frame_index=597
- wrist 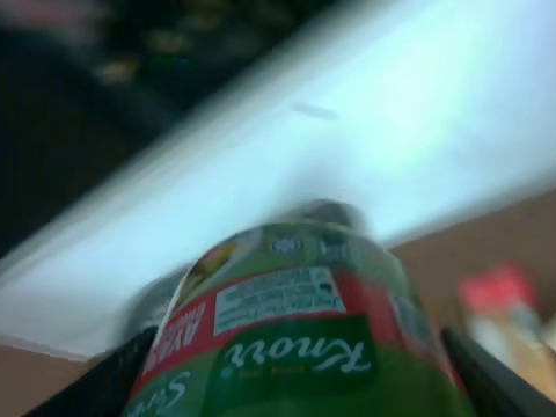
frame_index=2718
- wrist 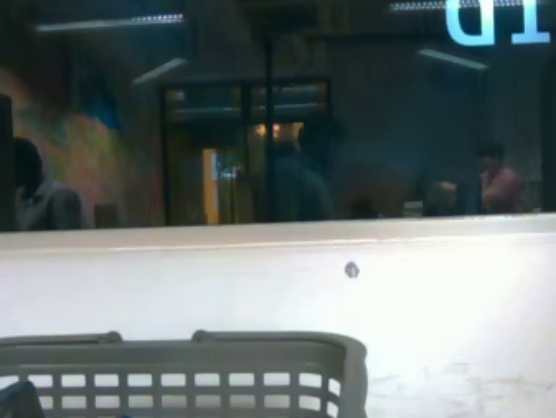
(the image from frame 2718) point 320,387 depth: 54.8 cm
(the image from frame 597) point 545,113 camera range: 49.9 cm
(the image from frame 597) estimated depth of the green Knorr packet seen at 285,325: 6.1 cm
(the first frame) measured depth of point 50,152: 63.6 cm
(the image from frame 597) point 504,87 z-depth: 46.6 cm
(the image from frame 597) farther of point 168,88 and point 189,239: point 189,239
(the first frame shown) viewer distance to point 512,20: 39.9 cm
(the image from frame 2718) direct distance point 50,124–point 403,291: 56.3 cm
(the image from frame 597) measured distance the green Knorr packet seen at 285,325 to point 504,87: 53.1 cm
